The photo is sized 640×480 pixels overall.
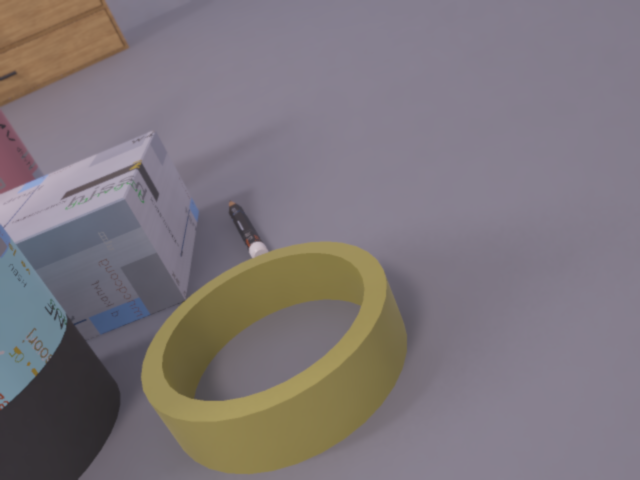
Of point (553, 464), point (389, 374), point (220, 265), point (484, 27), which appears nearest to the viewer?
point (553, 464)

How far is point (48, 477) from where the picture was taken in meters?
0.197

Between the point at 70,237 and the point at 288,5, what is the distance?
1.038m

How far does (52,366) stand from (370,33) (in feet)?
1.828

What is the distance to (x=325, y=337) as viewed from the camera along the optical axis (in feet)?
0.727

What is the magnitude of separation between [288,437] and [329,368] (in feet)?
0.078

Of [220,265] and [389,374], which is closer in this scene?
[389,374]

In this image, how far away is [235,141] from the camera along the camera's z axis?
491 millimetres

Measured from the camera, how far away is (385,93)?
1.480 feet

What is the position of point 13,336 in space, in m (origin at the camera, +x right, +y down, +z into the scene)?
(-0.100, 0.031, 0.189)

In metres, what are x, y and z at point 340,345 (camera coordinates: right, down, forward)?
(0.006, 0.032, 0.175)

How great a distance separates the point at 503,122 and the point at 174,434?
241 millimetres

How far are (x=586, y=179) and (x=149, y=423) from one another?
20.2cm

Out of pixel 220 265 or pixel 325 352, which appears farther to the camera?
pixel 220 265

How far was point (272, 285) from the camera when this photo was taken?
0.797 feet

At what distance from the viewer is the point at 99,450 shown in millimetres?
213

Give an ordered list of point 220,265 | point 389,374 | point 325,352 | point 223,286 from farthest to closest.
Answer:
point 220,265, point 223,286, point 325,352, point 389,374

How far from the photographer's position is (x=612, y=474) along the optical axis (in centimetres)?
13.7

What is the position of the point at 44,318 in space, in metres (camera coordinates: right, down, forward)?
(-0.097, 0.028, 0.204)

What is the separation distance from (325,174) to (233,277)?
0.138 meters

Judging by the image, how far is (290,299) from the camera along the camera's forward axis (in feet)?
0.809

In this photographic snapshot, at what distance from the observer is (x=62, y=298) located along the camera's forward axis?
276mm
